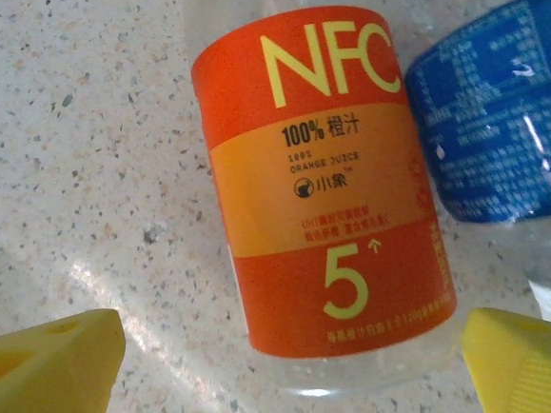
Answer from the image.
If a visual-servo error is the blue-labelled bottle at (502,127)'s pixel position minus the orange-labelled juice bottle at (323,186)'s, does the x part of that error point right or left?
Right.

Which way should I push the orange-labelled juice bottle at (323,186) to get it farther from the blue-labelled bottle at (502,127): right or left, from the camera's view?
Left.

